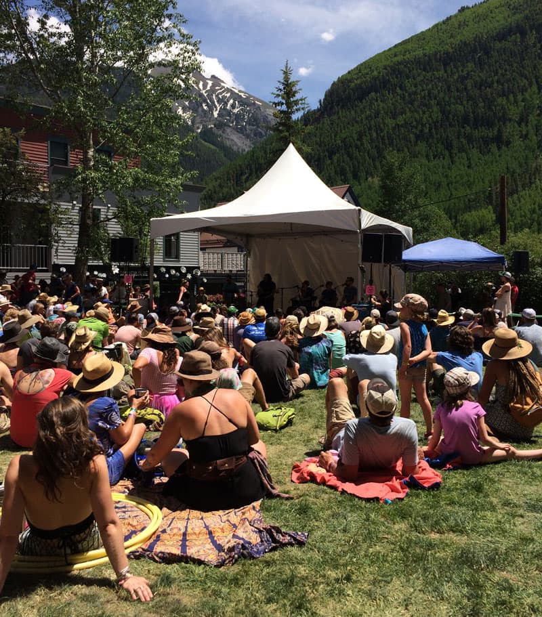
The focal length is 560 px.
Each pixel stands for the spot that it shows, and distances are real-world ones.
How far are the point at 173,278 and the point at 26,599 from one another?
23.8 meters

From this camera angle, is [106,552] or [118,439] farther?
[118,439]

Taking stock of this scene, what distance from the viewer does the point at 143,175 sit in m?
18.8

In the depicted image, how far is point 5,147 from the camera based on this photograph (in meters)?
19.7

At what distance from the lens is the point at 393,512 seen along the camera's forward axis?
144 inches

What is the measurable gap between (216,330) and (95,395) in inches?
102

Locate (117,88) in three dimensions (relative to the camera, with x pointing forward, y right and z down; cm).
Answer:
(1955, -532, -763)

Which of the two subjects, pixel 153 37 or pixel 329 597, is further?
pixel 153 37

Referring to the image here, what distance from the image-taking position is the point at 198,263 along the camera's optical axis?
28953mm

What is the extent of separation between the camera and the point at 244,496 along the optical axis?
3.50m

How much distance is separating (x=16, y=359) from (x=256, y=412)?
2.65m

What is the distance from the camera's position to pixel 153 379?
5730 millimetres

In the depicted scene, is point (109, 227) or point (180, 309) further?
point (109, 227)

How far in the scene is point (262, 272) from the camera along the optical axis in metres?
18.9

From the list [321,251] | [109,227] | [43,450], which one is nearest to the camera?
[43,450]

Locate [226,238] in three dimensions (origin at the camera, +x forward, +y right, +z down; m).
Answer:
(18.16, -1.43, -2.27)

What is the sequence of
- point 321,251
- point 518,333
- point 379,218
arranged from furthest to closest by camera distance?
1. point 321,251
2. point 379,218
3. point 518,333

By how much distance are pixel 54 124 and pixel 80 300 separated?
11.7 meters

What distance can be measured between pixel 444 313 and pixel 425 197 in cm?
6478

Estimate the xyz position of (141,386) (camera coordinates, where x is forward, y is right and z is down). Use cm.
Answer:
(586, -135, 81)

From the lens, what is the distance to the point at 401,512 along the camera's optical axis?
364 centimetres

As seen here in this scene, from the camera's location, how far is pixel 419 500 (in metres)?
3.83

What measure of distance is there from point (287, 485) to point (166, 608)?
1787 millimetres
